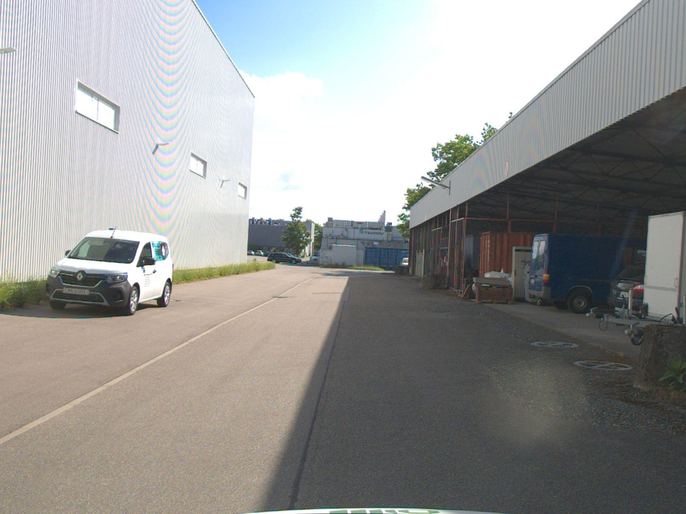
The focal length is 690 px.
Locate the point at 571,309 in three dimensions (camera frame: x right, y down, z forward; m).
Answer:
(7.14, 1.57, 21.59)

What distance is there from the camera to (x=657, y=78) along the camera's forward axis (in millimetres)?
10841

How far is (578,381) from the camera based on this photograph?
8.79 meters

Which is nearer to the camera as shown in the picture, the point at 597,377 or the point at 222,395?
the point at 222,395

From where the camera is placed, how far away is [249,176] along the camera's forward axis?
199ft

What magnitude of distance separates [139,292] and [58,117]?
30.0 ft

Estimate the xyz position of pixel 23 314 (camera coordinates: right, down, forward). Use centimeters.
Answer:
(-656, 112, 1428)

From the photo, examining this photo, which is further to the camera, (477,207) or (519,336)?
(477,207)

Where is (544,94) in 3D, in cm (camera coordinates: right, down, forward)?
(512, -394, 1749)

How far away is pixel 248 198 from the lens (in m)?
60.6

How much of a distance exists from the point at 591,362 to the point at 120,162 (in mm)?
22269

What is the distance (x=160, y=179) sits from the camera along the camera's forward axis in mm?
33611

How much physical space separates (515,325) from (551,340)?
274 cm

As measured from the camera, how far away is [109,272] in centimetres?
1479

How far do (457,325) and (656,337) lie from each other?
792 centimetres

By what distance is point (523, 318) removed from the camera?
59.7 feet

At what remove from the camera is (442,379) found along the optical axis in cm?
883

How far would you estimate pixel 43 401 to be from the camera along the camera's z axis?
7.29 m

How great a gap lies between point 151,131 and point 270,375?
25304mm

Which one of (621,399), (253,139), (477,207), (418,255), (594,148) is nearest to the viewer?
(621,399)

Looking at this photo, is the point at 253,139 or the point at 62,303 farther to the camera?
the point at 253,139

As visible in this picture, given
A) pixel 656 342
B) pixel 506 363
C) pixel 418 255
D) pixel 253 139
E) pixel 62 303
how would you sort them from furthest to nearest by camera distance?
pixel 253 139 > pixel 418 255 > pixel 62 303 > pixel 506 363 > pixel 656 342

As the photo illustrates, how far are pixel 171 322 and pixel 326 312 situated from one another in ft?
16.9
